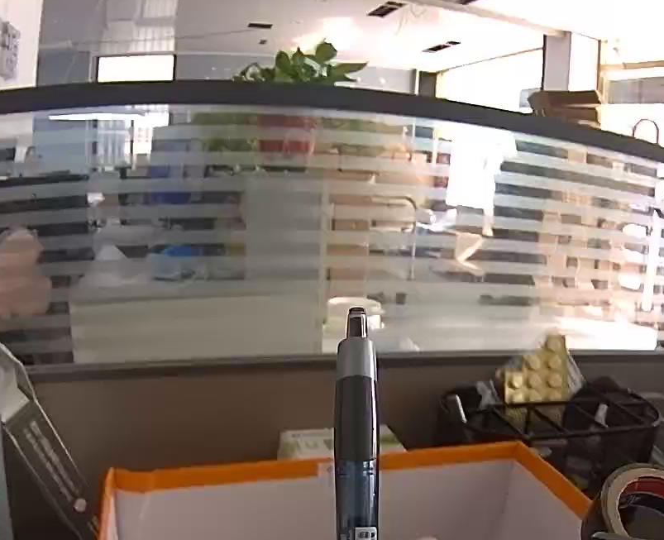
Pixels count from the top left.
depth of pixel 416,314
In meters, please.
About 0.520 meters from the camera.
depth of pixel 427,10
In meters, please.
About 5.211 meters from the camera.
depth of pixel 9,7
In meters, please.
About 3.398 meters from the camera.
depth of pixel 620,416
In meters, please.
About 0.501 meters from the camera.
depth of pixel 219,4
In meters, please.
About 4.823 meters from the camera.
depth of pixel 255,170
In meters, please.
About 0.465 meters from the camera.
